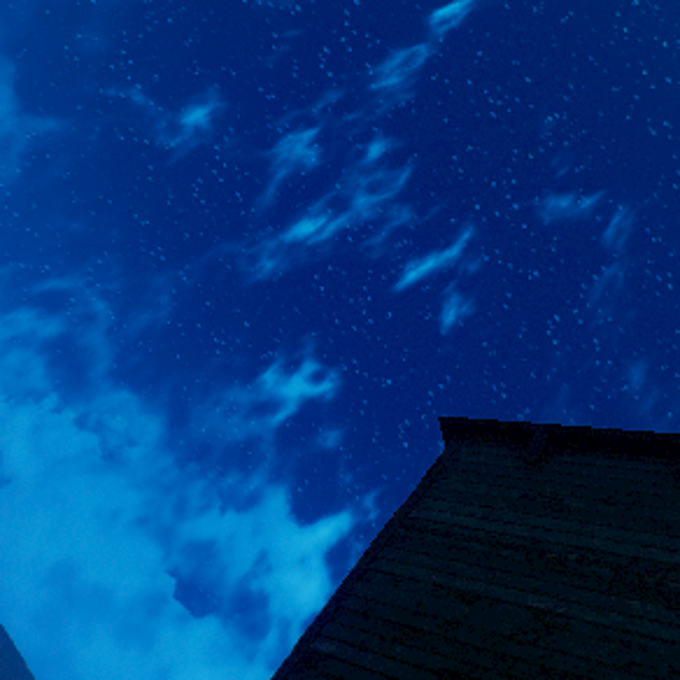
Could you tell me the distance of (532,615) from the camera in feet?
25.0

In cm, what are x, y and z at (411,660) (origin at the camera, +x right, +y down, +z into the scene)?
(65, 316, 742)

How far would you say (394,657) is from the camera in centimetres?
749

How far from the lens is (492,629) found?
755 centimetres

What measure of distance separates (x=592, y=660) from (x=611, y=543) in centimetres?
160

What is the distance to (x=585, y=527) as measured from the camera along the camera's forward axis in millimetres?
8621

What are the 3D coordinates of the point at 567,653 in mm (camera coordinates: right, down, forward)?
(2030, 2890, 7125)

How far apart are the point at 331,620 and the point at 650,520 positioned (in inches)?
142

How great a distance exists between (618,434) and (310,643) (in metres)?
4.59

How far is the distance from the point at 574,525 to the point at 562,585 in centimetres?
96

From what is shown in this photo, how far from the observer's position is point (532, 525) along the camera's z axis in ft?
29.0

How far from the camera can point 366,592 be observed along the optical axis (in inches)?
331

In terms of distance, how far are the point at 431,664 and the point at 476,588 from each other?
1.11 meters

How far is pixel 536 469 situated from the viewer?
9791 mm

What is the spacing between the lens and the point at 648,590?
7.61 m

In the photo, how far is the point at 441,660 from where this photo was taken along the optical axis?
7356 mm

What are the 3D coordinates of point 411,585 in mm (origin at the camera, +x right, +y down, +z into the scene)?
(729, 2737, 8399)
